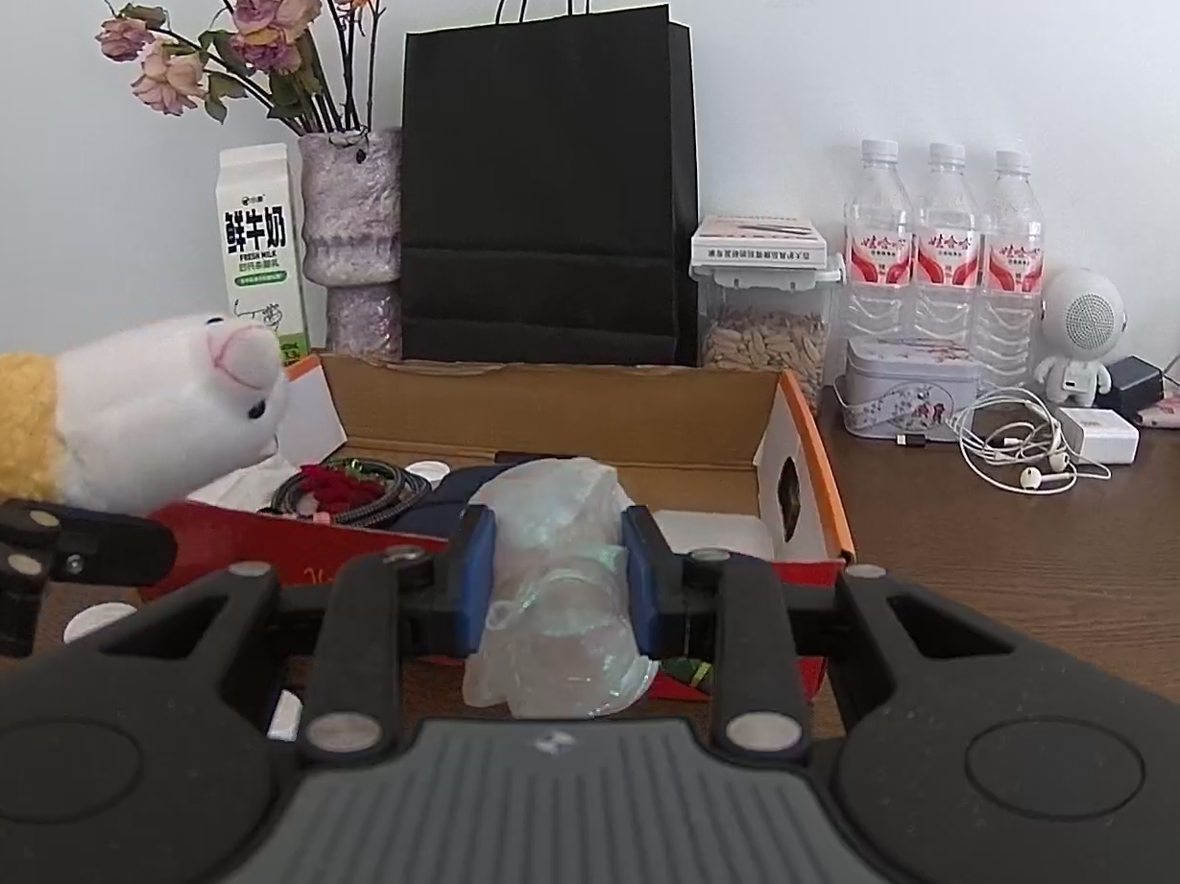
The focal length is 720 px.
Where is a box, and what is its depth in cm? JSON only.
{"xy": [766, 278], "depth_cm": 50.5}
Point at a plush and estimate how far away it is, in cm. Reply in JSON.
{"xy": [132, 421], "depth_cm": 15.5}
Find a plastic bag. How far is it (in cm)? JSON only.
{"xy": [558, 642], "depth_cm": 11.9}
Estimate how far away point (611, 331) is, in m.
0.591
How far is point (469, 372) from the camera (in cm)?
48.2
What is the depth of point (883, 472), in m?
0.450
